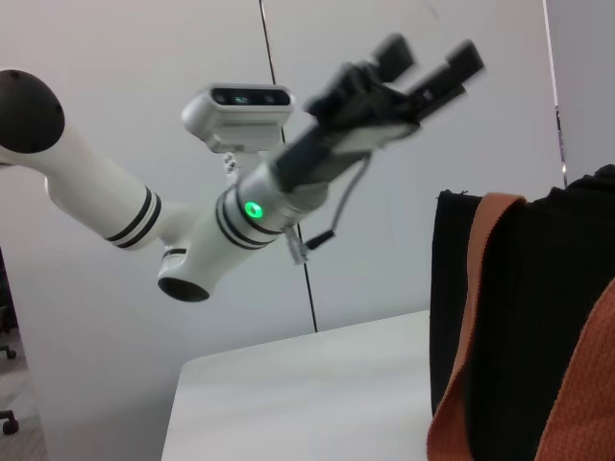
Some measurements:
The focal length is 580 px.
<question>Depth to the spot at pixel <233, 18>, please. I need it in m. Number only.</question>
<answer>0.806</answer>
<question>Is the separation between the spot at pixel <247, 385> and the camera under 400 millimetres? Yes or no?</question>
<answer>no</answer>
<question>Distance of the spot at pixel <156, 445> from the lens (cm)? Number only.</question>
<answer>85.2</answer>
